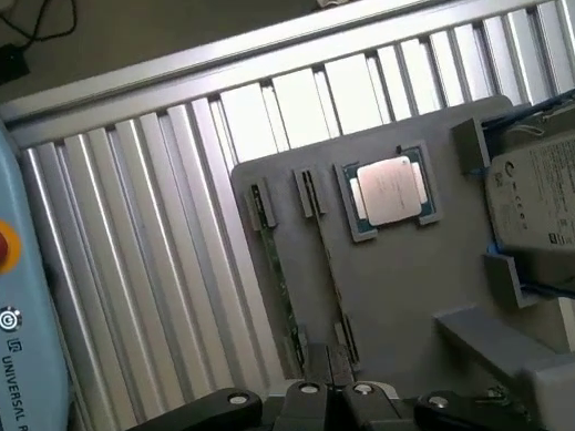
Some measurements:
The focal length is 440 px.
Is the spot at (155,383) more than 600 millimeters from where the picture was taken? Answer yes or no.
No
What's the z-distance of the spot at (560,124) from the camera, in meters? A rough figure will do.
Roughly 0.21 meters from the viewpoint.
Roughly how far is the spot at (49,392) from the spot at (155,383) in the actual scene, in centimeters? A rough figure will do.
Roughly 7 centimeters.
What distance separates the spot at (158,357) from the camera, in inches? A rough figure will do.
13 inches.
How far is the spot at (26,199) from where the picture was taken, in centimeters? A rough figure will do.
It's roughly 29 centimeters from the lens.
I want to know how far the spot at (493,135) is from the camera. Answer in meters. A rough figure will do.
Close to 0.28 meters.
